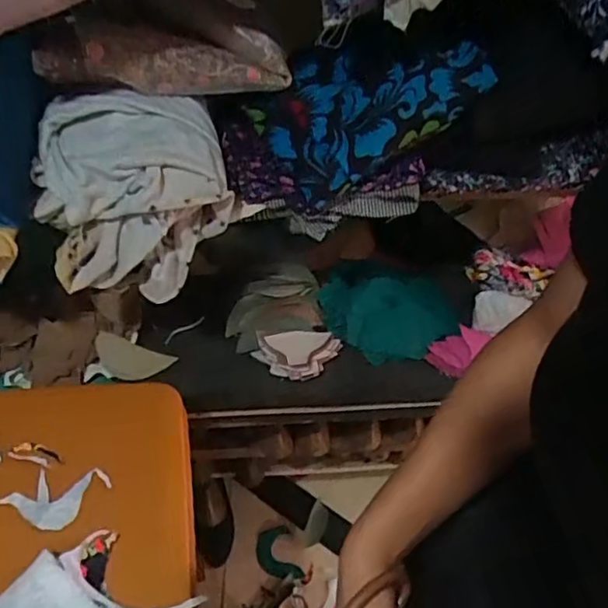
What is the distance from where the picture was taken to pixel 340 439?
3.236 ft

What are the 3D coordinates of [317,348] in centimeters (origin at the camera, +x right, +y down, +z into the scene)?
(1.8, 5.9, 80.2)

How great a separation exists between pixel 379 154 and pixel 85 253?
1.035 feet

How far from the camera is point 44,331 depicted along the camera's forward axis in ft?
2.701

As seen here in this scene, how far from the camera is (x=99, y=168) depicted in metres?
0.584

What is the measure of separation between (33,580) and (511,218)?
0.856 metres

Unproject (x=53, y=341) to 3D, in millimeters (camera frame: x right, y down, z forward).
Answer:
(-337, 51, 819)

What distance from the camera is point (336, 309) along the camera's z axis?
2.804ft

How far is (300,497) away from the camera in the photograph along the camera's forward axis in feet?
4.313

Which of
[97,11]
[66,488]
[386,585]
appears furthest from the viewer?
[66,488]

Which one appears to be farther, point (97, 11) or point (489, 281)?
point (489, 281)

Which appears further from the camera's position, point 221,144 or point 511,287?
point 511,287

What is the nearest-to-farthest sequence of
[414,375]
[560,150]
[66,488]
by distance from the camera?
1. [66,488]
2. [560,150]
3. [414,375]

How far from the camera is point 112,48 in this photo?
0.583 metres

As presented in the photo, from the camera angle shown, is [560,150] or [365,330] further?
[365,330]

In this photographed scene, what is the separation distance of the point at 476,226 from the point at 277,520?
2.508 ft

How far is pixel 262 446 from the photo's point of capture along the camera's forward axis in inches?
39.68

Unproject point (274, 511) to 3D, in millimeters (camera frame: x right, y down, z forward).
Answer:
(-64, 452, 1330)

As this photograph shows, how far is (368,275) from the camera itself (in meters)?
0.908

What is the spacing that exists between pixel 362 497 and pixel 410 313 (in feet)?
2.393

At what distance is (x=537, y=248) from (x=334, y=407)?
476 millimetres

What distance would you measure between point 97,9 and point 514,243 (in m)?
0.751

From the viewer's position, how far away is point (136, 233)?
0.613 meters
